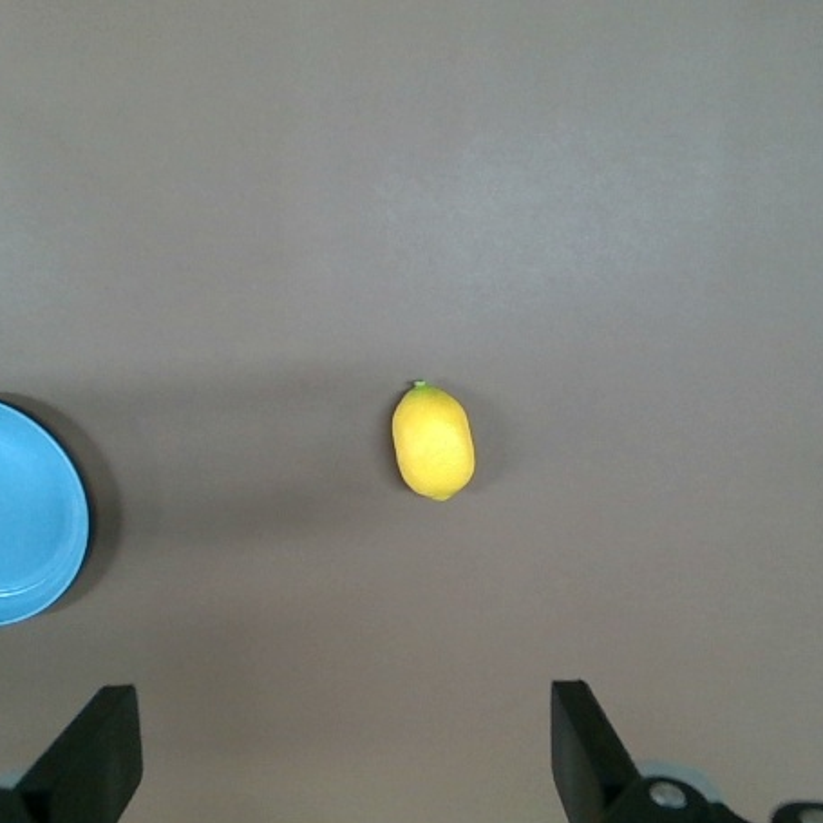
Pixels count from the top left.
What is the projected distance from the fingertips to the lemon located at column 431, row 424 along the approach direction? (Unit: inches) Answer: 14.0
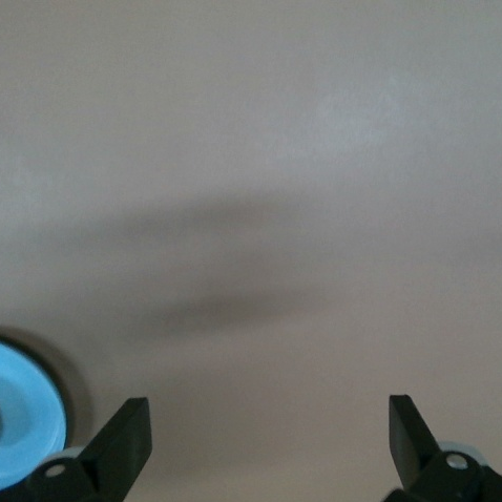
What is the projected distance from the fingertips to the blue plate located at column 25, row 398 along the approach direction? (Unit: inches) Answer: 10.6
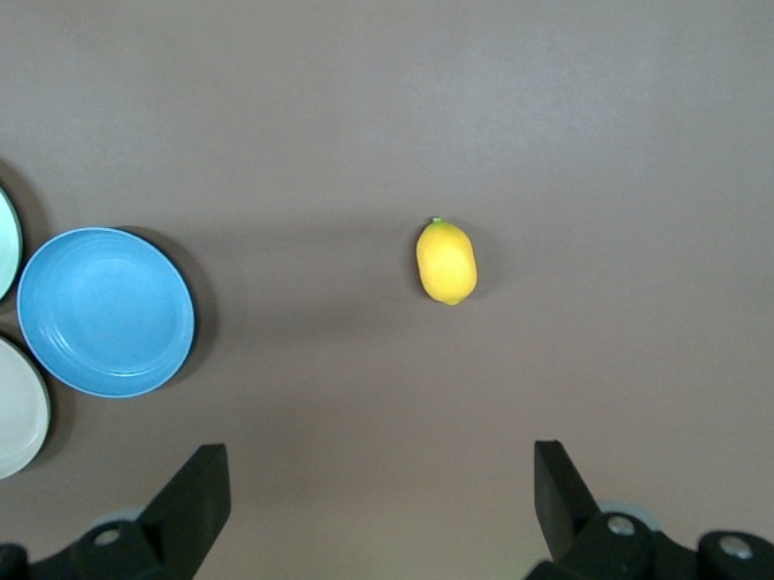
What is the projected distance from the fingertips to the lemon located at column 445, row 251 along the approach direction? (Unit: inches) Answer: 14.4
